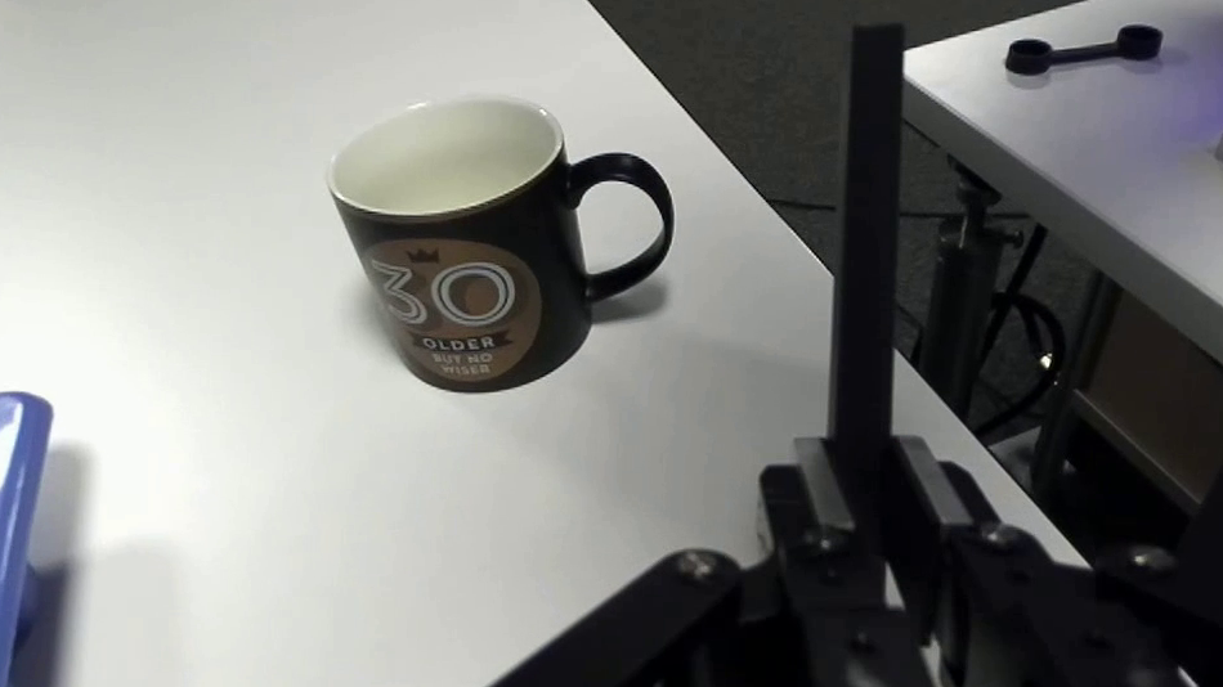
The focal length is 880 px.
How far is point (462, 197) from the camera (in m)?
0.38
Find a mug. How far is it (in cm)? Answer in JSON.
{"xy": [455, 184], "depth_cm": 37.7}
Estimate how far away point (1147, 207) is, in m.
0.39
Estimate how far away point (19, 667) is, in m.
0.29
